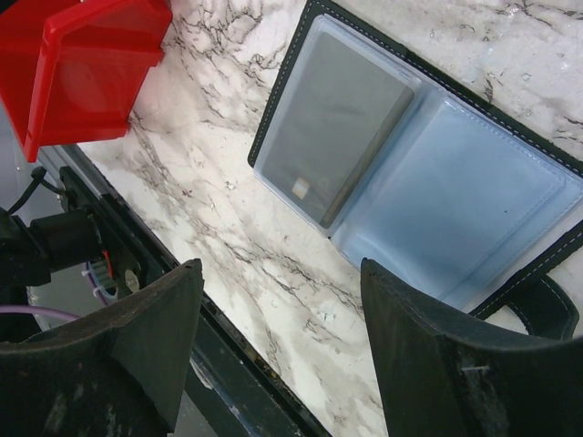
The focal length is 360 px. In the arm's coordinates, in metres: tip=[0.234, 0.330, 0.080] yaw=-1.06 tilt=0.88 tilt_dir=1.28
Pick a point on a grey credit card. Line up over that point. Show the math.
Grey credit card: pixel (347, 104)
Spot straight below the gripper: (351, 233)
Offset right in the picture ≈ 0.000 m
Offset up in the picture ≈ 0.067 m
Picture right, in the arm's axes = (cos(yaw), sin(yaw)) = (cos(-1.06), sin(-1.06)) = (0.489, -0.872)
Picture up, in the arm's axes = (-sin(yaw), cos(yaw)) = (0.872, 0.489)
Move = offset right × picture right + offset up × picture up = 0.000 × (0.489, -0.872) + 0.067 × (0.872, 0.489) = (0.058, 0.033) m
New position = tip + move = (0.234, 0.330) + (0.058, 0.033) = (0.292, 0.363) m
Distance to move = √(0.058² + 0.033²) = 0.067 m
Lined up before moving (within 0.02 m)? 0.067 ≥ 0.02, so no
